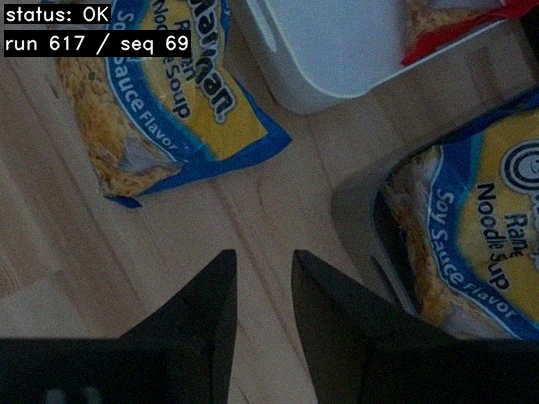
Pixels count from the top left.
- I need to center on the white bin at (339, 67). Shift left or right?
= right
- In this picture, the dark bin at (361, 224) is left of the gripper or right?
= right
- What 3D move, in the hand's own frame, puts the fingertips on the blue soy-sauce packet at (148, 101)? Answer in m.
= left: 0.053, up: 0.040, forward: 0.098
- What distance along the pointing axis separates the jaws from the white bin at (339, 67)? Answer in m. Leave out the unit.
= 0.162
